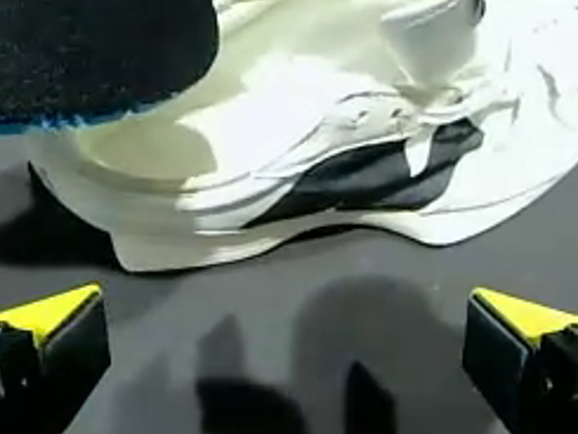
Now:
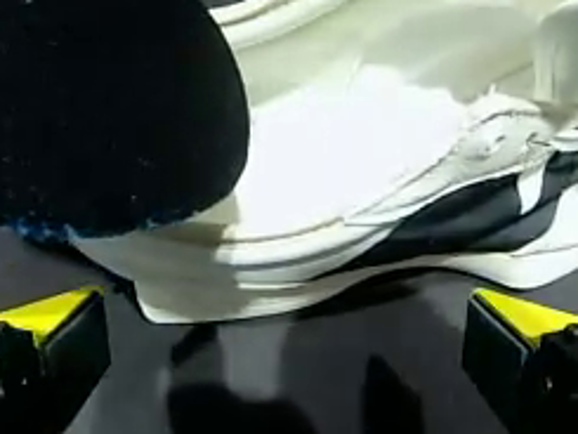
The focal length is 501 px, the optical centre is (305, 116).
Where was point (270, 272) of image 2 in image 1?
[209, 218]
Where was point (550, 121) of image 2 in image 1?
[412, 100]
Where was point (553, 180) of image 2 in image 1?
[441, 149]
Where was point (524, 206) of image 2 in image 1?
[413, 169]
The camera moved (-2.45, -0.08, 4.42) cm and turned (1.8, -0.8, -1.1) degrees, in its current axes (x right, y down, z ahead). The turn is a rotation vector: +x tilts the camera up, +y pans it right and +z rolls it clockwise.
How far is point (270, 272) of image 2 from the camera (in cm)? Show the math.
Match in image 1: (209, 218)
Lens distortion: too large to triangulate
Depth by eye ≈ 13.3 cm
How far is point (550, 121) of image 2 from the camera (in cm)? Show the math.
Match in image 1: (412, 100)
Lens distortion: too large to triangulate
Depth by eye ≈ 11.7 cm
